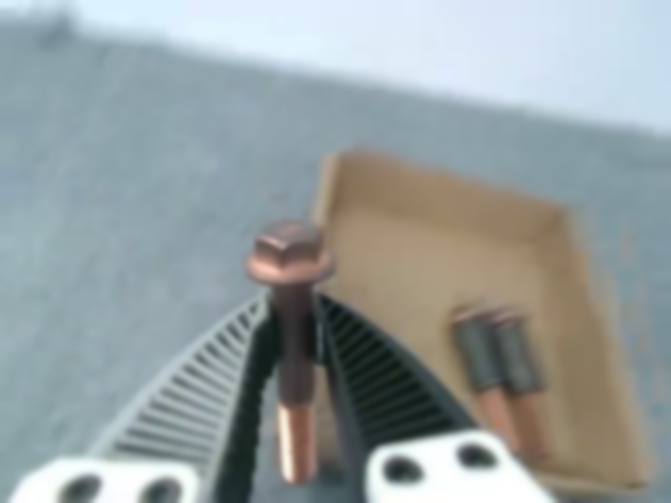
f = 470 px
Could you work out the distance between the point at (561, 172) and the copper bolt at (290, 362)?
Looks like 30.9 cm.

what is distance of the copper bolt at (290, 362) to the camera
I'd estimate 11.5 cm.

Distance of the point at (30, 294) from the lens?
Estimated at 21.6 cm.

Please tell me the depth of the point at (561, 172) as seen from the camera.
35.1 cm, roughly.

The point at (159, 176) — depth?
Depth: 27.3 cm.

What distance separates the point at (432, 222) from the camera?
Around 28.7 cm.

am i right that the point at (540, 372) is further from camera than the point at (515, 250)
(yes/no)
No.

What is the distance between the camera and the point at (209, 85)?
Looks like 32.9 cm.

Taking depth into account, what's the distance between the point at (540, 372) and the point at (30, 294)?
roughly 24.8 cm

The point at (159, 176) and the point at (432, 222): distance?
Just about 16.3 cm.

